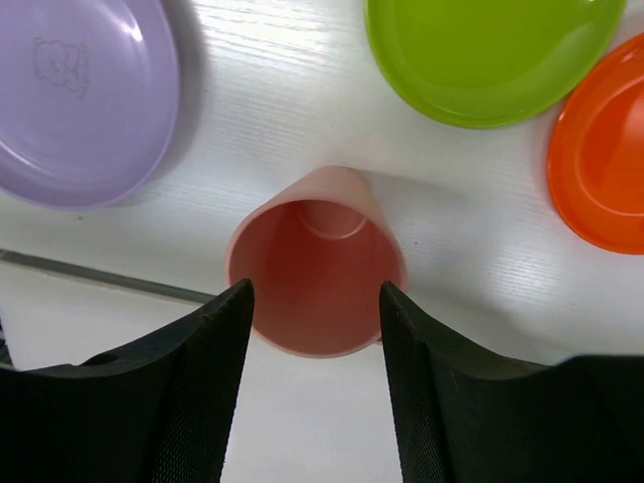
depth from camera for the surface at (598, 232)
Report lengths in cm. 28.5
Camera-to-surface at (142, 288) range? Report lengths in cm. 34.5
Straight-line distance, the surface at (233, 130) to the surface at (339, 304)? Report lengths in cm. 15.2
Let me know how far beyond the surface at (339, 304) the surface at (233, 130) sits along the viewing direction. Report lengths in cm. 5.7
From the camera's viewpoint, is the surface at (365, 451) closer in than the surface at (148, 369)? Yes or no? no
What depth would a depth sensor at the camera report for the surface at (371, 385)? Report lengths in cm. 36.2
